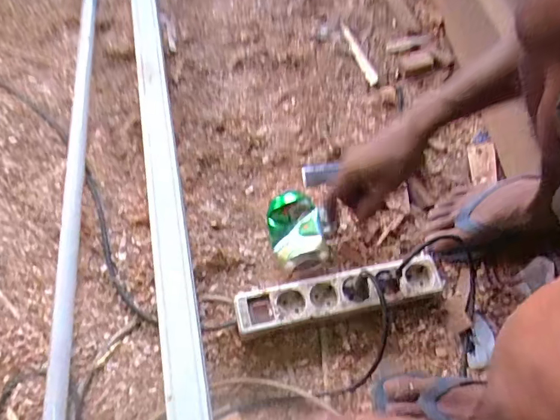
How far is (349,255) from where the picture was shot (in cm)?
65.3

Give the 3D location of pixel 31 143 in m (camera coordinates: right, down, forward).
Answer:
(-0.418, -0.112, 0.755)

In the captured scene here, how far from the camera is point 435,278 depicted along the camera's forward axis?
0.615 m

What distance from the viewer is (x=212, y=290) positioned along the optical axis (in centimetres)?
63.5

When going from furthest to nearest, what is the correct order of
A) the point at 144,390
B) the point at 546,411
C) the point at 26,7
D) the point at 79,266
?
the point at 26,7, the point at 79,266, the point at 144,390, the point at 546,411

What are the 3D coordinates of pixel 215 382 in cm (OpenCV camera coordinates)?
(-8.2, 22.0, 57.3)

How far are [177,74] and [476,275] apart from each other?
60.1cm

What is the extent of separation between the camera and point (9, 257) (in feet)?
2.134

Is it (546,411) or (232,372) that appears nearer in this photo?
(546,411)

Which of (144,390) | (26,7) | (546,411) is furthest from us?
(26,7)

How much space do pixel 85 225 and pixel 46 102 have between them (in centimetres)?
27.5

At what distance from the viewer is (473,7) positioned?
2.710ft

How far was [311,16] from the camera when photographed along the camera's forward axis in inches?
35.30

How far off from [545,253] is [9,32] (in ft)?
3.403

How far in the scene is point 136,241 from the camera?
0.663 meters

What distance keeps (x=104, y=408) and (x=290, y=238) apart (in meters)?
0.316

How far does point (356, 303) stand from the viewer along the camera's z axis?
1.921 ft

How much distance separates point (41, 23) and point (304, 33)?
1.763 feet

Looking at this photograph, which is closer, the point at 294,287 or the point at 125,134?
the point at 294,287

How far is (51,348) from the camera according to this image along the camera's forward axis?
56.1 centimetres

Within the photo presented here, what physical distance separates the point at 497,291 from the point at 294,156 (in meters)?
0.367

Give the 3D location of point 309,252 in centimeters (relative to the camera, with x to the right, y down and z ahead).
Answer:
(3.9, 5.8, 60.5)

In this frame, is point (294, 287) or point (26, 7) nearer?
point (294, 287)
